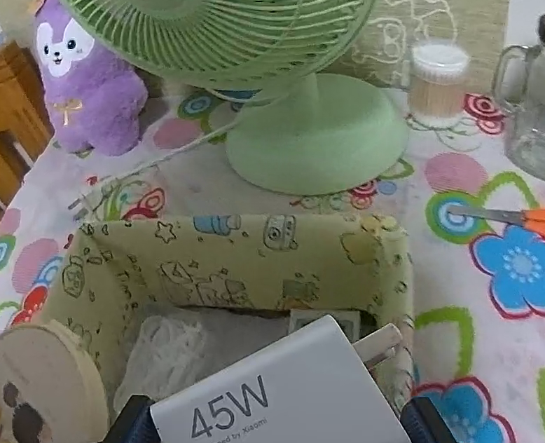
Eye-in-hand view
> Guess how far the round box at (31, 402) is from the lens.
12.3 cm
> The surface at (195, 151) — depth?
43.9 cm
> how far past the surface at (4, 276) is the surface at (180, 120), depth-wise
9.9 cm
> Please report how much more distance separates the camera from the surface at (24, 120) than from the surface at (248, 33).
28.9 cm
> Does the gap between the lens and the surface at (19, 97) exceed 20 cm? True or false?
true
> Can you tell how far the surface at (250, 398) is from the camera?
9.9 cm
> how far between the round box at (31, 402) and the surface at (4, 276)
32.2 cm
